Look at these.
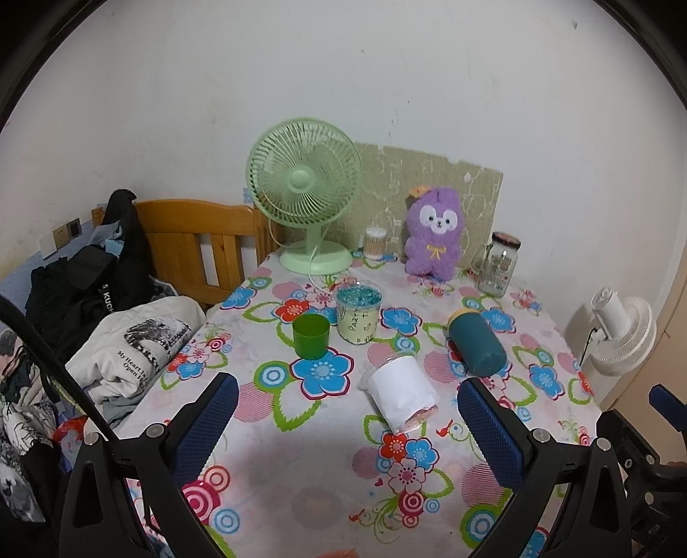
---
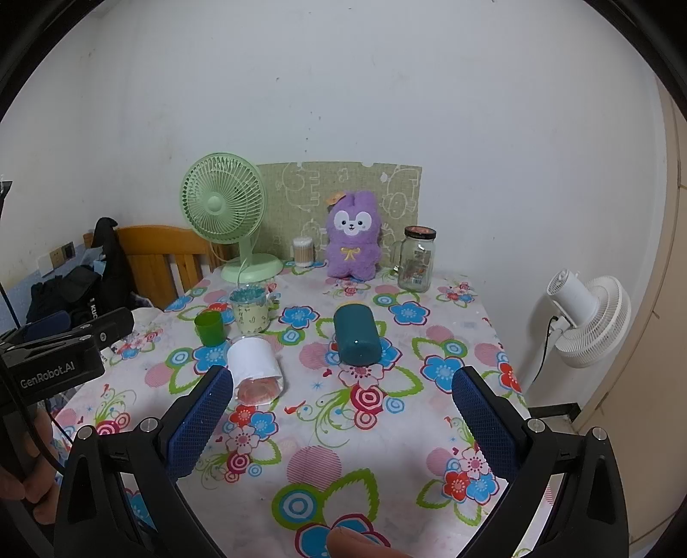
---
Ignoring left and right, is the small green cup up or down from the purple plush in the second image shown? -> down
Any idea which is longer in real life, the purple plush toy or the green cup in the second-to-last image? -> purple plush toy
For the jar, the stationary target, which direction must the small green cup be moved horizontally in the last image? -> right
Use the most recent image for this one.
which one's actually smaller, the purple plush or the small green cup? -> small green cup
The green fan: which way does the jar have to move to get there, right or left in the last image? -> left
